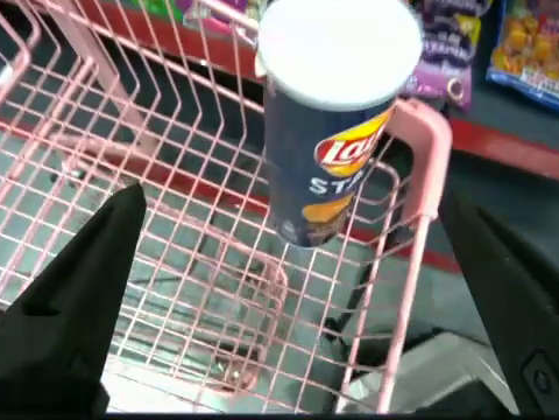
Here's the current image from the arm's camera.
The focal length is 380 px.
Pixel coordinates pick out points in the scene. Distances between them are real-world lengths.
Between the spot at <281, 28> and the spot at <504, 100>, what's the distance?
50.6 cm

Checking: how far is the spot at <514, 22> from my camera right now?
56.3 cm

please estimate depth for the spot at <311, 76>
15.7 cm

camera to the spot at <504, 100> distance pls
54.8 cm

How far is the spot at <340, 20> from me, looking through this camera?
16.7 cm

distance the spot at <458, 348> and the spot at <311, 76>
70.7 cm

